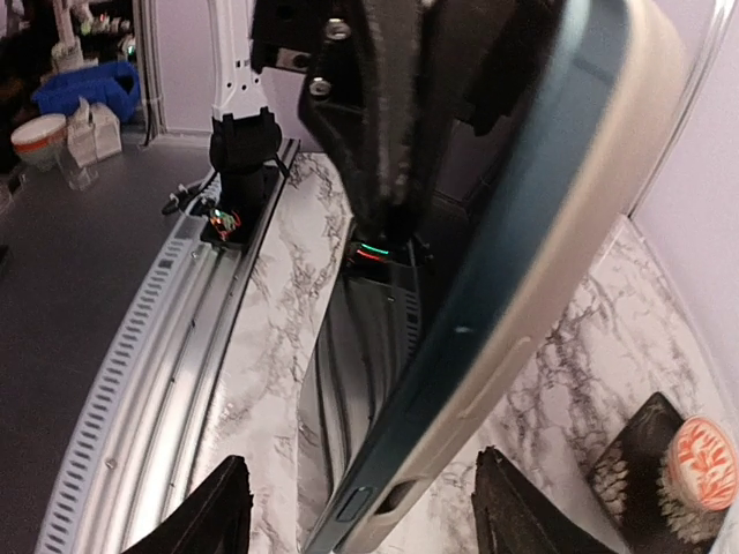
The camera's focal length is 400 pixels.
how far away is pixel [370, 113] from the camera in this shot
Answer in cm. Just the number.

7.7

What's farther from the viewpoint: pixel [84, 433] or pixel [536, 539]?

pixel [84, 433]

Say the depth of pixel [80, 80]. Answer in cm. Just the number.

69.2

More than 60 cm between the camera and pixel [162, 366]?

no

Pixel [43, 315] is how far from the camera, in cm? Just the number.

37.4

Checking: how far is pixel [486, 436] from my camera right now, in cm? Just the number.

36.0

